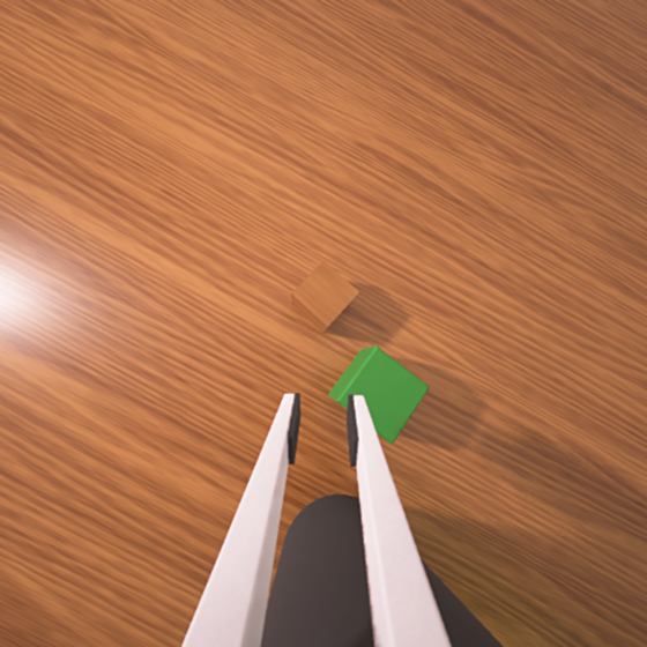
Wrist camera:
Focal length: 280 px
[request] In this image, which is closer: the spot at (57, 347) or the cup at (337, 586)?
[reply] cup at (337, 586)
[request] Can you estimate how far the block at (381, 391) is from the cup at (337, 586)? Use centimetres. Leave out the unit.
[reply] 7.7
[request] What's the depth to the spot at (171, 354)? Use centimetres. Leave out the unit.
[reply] 16.6
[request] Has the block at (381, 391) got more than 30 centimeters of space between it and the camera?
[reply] no
